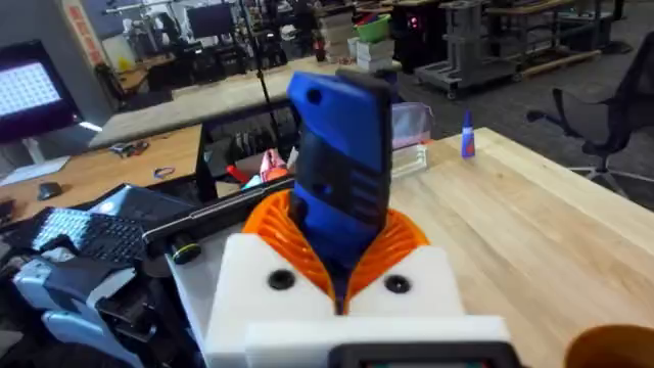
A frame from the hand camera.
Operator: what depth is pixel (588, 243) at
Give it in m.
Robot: 0.59 m
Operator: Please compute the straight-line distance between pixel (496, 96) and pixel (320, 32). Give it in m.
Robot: 1.88 m
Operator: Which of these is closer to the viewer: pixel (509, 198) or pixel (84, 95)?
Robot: pixel (509, 198)
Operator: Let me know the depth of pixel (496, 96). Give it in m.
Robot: 3.52 m
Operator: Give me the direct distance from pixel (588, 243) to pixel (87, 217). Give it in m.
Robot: 1.05 m
